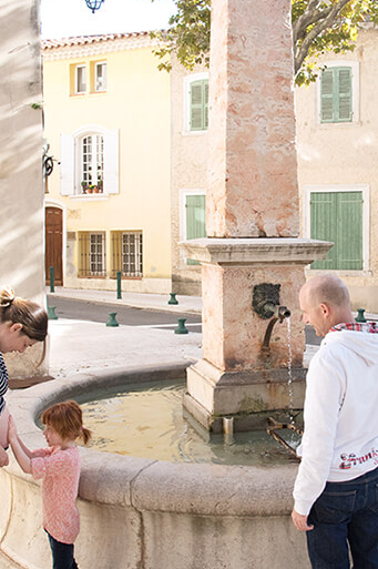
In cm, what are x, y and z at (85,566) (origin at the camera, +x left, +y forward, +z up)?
(49, 335, -134)

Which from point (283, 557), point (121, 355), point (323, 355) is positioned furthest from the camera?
point (121, 355)

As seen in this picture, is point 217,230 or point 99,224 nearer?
point 217,230

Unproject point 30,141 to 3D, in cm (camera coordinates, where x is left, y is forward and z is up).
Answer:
(193, 854, 174)

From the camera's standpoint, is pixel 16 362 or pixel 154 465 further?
pixel 16 362

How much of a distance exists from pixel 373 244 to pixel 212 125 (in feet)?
42.5

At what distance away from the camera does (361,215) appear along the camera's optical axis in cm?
1737

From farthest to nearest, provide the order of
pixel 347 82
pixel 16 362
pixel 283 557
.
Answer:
pixel 347 82, pixel 16 362, pixel 283 557

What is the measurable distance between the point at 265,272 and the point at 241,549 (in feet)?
6.80

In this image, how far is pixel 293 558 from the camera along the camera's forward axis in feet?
10.1

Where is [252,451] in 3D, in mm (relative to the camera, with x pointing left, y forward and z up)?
(-391, 4275, -1029)

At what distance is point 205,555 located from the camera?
3121 mm

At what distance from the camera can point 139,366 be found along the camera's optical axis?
20.3 feet

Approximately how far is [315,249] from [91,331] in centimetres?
945

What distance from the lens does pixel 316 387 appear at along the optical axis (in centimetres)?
248

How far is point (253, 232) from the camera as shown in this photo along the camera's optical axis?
4747mm

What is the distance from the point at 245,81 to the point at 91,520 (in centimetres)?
299

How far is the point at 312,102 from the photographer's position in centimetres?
1794

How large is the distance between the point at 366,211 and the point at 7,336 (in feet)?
50.8

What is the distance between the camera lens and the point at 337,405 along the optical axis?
247cm

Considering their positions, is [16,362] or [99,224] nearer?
[16,362]

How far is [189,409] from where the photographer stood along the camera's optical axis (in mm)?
5154

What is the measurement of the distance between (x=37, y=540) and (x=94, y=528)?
17.1 inches
